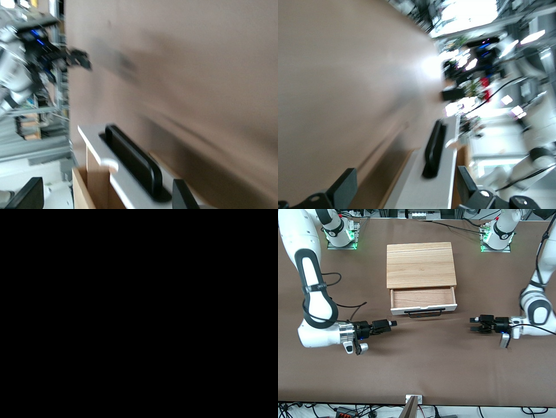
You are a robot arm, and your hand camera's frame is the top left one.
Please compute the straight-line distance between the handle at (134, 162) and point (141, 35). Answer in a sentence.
The distance from the handle at (134, 162) to point (141, 35) is 0.352 meters.
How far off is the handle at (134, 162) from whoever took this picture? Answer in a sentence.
The distance between the camera and the handle at (134, 162) comes out to 0.320 meters.
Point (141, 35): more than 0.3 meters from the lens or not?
Yes
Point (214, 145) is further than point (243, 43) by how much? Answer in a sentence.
Relative to point (243, 43), point (214, 145) is further back by 0.070 meters.
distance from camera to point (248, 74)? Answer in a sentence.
The image puts point (248, 74) at a depth of 0.313 meters.
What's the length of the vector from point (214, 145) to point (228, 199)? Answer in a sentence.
Measured in 3D, the distance from point (214, 145) to point (228, 199) is 0.090 meters.
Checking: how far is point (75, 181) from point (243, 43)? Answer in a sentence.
The segment joining point (75, 181) and point (243, 43) has a length of 0.411 meters.
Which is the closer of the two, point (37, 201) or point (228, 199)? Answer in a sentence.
Between point (37, 201) and point (228, 199), the one that comes first in depth is point (37, 201).
